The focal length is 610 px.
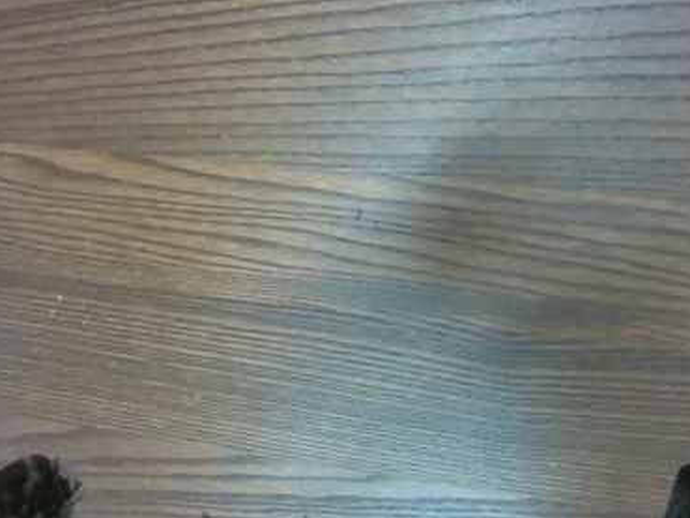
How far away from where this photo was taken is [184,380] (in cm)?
34.8

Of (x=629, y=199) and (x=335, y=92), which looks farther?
(x=335, y=92)

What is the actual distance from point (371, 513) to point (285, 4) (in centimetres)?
27.2

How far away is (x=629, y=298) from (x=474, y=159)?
10.0 cm

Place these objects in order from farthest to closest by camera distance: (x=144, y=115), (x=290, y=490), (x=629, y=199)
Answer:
(x=290, y=490), (x=144, y=115), (x=629, y=199)

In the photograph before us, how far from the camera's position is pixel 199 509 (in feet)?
1.193

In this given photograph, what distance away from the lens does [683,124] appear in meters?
0.264

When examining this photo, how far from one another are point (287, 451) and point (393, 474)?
0.061 meters

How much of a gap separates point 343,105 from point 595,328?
16.4cm

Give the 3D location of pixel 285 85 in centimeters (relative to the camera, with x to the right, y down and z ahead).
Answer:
(-2.9, -8.5, 30.2)

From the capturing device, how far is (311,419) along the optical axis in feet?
1.098

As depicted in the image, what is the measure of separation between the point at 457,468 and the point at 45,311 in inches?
9.87

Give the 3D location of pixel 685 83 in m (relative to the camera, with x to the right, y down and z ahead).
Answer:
(0.151, -0.078, 0.261)

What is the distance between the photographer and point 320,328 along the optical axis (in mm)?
322

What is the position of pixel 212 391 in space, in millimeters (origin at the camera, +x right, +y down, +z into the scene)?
(-74, 75, 345)

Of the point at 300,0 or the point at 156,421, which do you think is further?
the point at 156,421

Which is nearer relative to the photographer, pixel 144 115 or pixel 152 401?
pixel 144 115

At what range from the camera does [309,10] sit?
29.3cm

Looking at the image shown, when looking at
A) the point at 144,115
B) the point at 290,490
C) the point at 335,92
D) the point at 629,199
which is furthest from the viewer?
the point at 290,490

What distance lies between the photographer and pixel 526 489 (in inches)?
12.34

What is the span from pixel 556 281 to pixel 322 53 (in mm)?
158

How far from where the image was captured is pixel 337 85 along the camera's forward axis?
29.6 cm

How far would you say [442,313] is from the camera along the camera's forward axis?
1.004 ft
